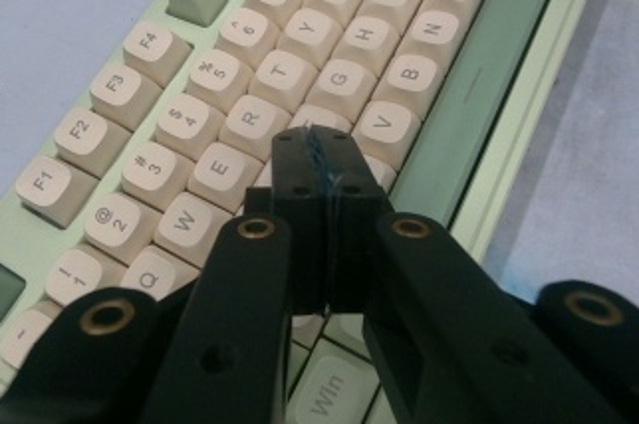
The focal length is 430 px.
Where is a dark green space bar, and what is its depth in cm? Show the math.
Location: (439, 167)
Opposite edges: (451, 70), (504, 94)
Size in the image = √((504 - 451)² + (94 - 70)²) = 58 px
Physical size ≈ 1.7 cm
Depth = focal length × physical size / size in the image = 430 × 1.7 / 58 = 12.6 cm
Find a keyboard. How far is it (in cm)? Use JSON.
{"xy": [397, 48], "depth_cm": 13.9}
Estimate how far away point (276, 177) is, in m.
0.093
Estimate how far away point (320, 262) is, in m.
0.087
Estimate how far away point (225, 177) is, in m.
0.127
